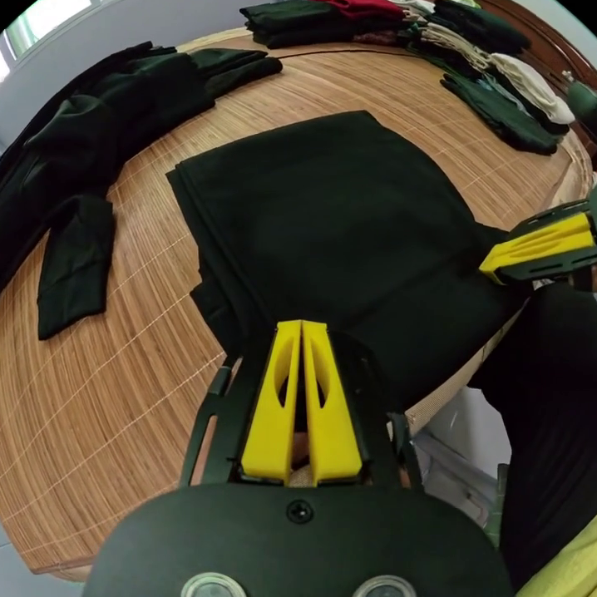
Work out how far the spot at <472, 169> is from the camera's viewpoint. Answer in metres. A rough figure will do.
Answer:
0.29
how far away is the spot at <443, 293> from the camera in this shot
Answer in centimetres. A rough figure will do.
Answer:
18
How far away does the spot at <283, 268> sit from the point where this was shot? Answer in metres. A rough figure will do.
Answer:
0.18
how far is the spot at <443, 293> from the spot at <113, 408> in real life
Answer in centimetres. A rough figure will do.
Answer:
33
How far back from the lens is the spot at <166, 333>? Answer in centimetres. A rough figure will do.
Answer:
20
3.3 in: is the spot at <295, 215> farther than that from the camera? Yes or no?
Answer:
Yes
